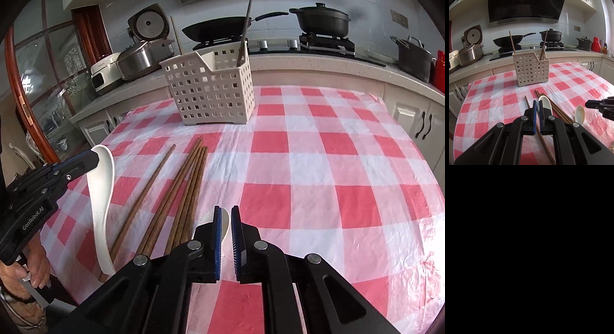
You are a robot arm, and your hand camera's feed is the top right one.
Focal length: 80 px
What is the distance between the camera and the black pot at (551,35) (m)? About 0.66 metres from the camera.
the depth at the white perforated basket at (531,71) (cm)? The camera is 32 centimetres from the white perforated basket at (531,71).
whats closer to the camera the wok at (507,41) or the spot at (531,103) The spot at (531,103) is the nearer one.
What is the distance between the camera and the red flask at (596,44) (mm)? That's 759 millimetres.
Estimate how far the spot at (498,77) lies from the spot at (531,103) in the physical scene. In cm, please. roughly 30 centimetres
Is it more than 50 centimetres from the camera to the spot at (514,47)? yes
